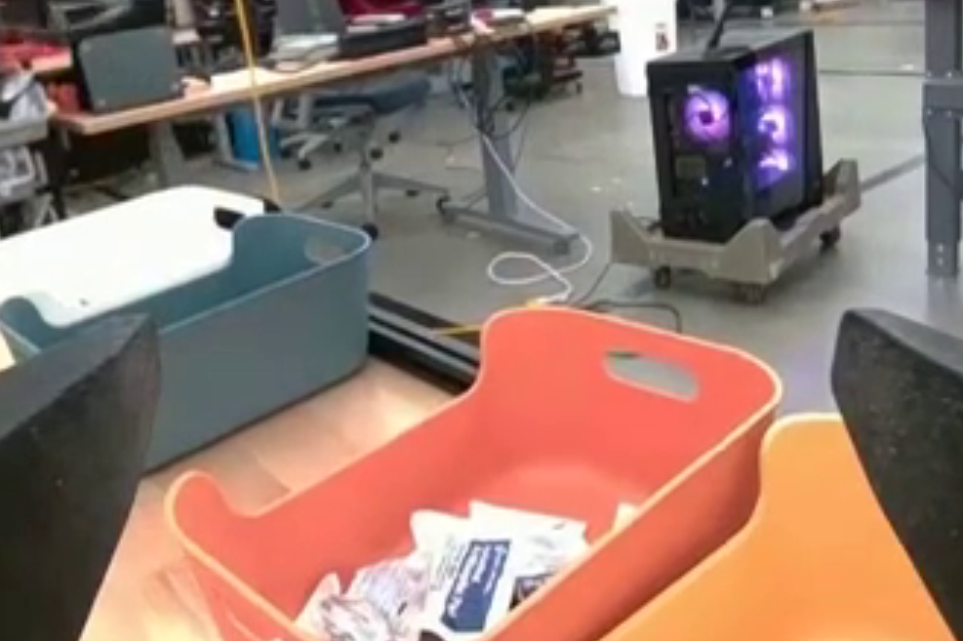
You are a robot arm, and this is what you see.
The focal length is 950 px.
wrist camera: gripper needs up or down to point at the orange bin at column 443, row 578? Return JSON.
Answer: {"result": "down"}
How far must the jaws travel forward to reach the level of the orange bin at column 443, row 578 (inches)? Return JSON.
Answer: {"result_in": 7.2}
